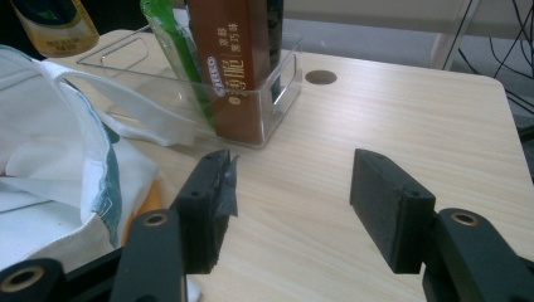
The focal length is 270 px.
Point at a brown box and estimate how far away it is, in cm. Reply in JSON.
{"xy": [228, 22], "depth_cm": 22.5}
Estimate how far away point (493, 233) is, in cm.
6.1
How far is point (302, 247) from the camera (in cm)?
22.6
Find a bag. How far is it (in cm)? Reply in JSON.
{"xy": [47, 156], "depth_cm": 30.8}
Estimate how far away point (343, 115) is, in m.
0.35
